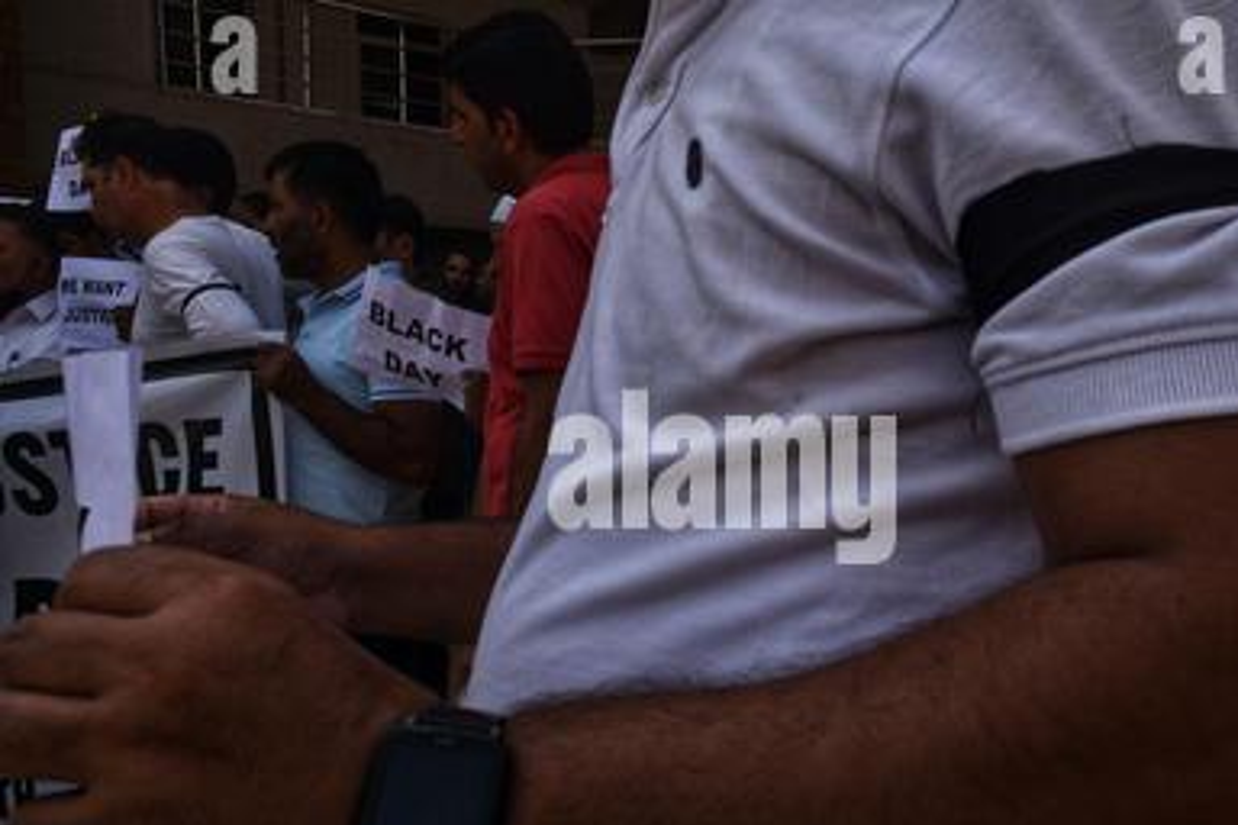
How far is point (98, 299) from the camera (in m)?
4.715
